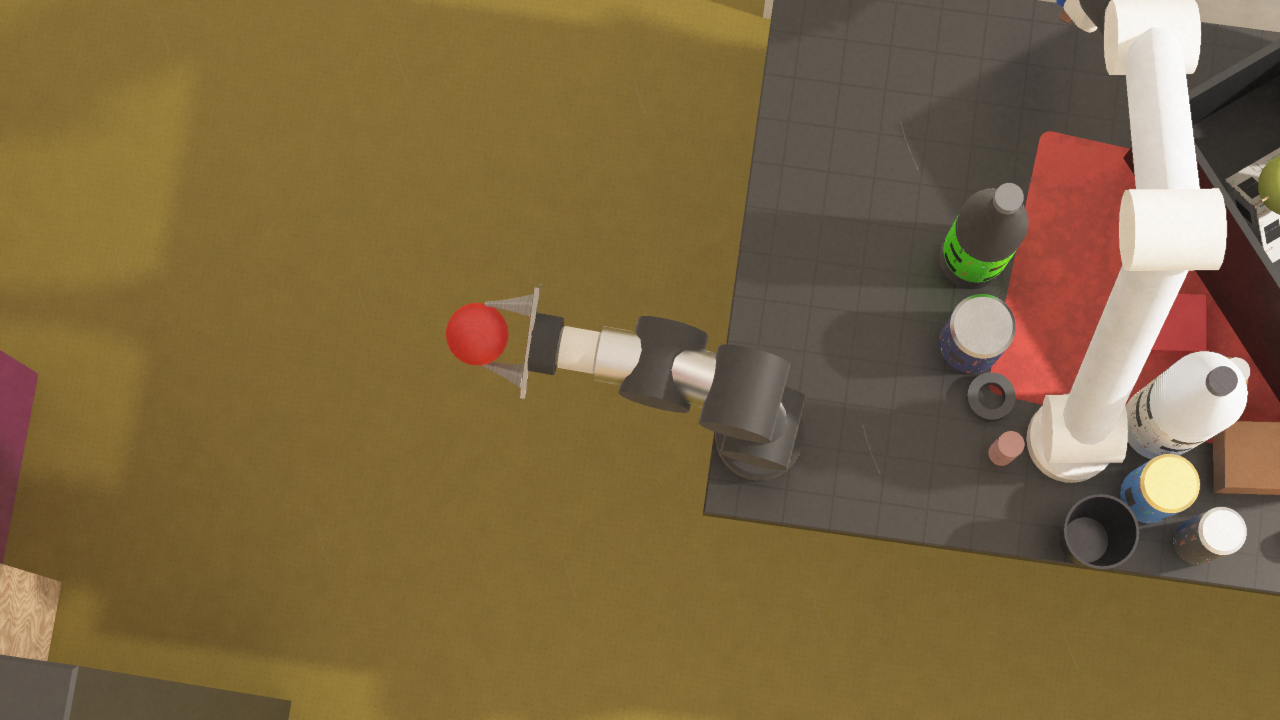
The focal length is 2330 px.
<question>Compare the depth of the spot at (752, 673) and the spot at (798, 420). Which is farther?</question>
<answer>spot at (752, 673)</answer>
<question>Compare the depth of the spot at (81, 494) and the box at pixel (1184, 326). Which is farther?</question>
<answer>spot at (81, 494)</answer>
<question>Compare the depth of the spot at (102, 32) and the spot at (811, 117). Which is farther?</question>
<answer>spot at (102, 32)</answer>
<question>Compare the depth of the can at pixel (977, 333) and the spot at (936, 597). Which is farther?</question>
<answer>spot at (936, 597)</answer>
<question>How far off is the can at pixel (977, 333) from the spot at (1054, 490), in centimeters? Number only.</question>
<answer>22</answer>
